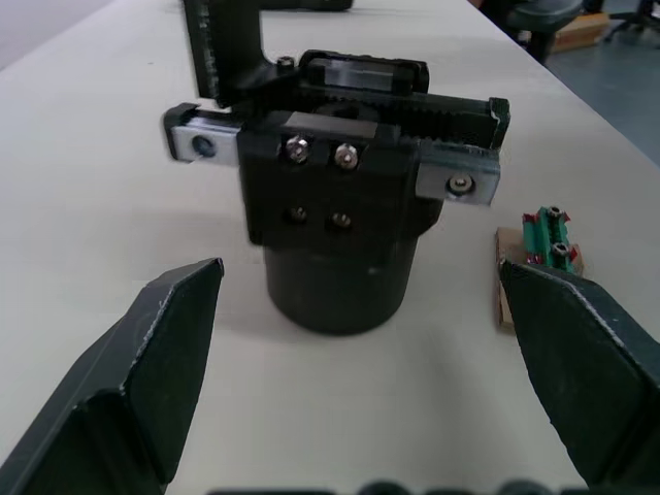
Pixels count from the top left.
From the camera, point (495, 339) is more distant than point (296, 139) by 4.4 cm.
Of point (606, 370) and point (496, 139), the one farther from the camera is point (496, 139).
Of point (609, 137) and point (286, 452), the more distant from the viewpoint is point (609, 137).
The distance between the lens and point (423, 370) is 11.6 cm.
